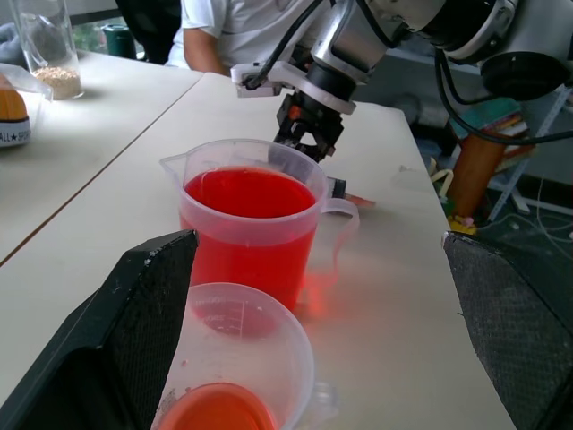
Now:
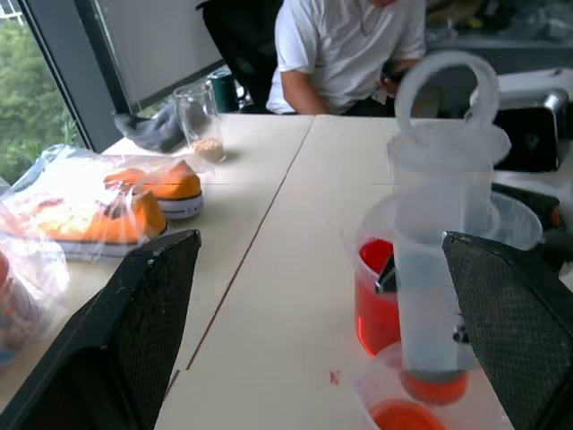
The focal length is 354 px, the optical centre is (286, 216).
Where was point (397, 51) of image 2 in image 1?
[308, 36]
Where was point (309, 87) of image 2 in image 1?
[212, 51]
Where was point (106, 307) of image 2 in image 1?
on the gripper
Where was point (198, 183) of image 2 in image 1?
[21, 105]
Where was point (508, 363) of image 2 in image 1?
on the gripper
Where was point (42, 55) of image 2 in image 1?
out of view
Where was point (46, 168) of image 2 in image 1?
out of view
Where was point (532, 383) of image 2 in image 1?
on the gripper
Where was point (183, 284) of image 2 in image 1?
on the gripper
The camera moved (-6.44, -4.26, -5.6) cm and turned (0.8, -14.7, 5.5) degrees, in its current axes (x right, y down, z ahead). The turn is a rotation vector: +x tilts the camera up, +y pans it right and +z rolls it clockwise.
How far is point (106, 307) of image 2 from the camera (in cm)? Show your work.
In image 1: it moves with the camera, so can't triangulate
Depth: about 6.2 cm
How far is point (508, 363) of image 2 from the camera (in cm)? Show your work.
In image 1: it moves with the camera, so can't triangulate
Depth: about 7.2 cm
